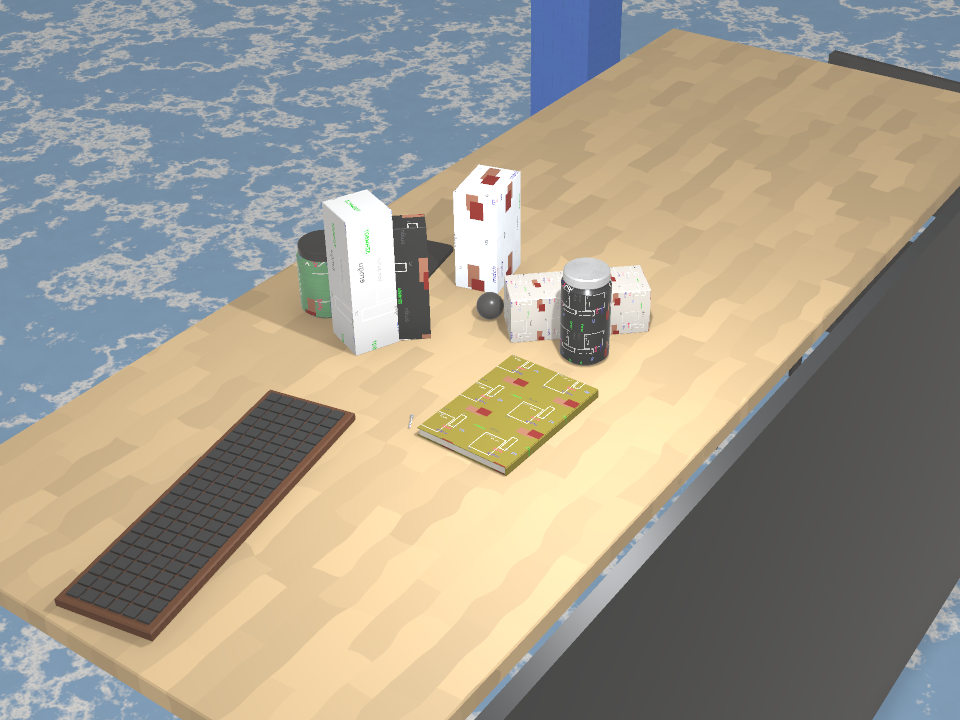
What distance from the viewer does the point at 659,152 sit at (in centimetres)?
243.6

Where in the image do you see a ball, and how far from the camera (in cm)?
(490, 305), 196.3 cm

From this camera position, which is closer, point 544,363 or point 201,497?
point 201,497

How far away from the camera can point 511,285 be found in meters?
1.93

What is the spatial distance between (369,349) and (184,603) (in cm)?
52.8

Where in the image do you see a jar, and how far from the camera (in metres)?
[585,311], 1.833 metres

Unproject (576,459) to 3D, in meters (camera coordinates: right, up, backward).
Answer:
(0.120, -0.124, -1.717)

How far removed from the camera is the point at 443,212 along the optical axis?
7.423 ft

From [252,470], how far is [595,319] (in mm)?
497

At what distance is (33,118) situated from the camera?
4849 mm

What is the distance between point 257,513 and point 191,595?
140 mm

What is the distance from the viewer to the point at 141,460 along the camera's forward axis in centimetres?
172.9

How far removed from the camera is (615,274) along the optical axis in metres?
1.95

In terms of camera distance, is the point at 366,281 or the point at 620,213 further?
the point at 620,213

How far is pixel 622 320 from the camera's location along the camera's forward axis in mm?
1939

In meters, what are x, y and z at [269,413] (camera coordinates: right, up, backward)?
(-0.271, -0.069, -1.779)

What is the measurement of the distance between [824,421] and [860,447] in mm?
209

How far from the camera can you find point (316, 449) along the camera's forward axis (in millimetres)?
1720

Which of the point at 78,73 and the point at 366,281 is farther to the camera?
the point at 78,73
